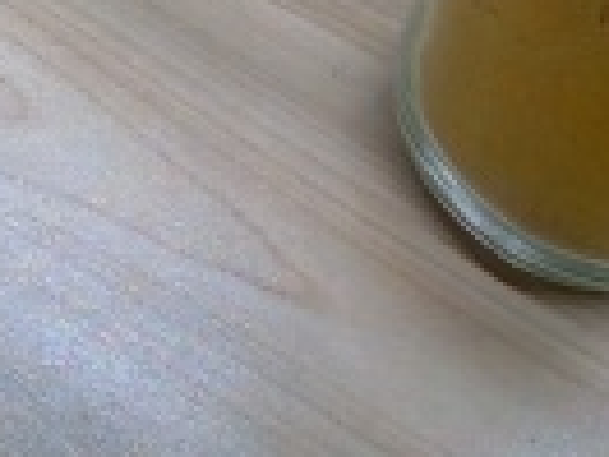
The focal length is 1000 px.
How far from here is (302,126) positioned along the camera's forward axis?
0.12m

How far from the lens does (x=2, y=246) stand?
9.7cm

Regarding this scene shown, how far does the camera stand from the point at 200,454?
3.54 inches

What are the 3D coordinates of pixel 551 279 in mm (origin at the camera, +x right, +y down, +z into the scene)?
(26, 5, 107)

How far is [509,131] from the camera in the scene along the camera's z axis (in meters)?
0.10

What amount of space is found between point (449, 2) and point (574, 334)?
3.8 centimetres

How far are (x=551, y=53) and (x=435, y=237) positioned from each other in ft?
0.09

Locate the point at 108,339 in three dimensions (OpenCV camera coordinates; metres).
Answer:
(-0.018, 0.010, 0.094)

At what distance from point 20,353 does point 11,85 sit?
33 millimetres

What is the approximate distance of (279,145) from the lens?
0.11m

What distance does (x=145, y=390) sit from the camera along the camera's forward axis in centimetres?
9.2

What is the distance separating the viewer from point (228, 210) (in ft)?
0.35

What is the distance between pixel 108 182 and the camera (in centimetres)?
10.4

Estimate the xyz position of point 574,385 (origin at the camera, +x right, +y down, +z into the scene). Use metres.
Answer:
(0.028, 0.016, 0.105)

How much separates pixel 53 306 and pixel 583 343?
2.16 inches

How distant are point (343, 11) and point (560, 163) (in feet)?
0.15

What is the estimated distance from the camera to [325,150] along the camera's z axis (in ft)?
0.38
